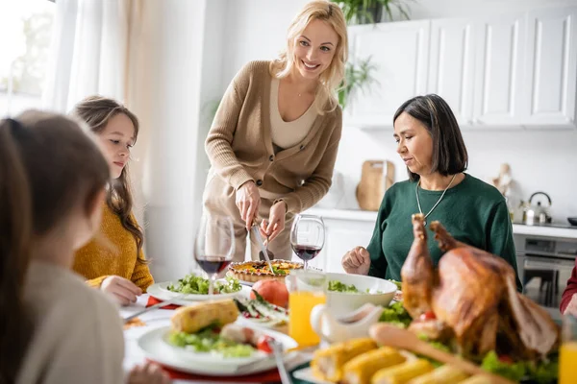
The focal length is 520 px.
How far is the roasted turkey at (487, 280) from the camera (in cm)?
89.5
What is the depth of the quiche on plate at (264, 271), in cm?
163.9
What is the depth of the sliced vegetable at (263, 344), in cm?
90.3
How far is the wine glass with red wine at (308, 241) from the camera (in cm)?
147.4
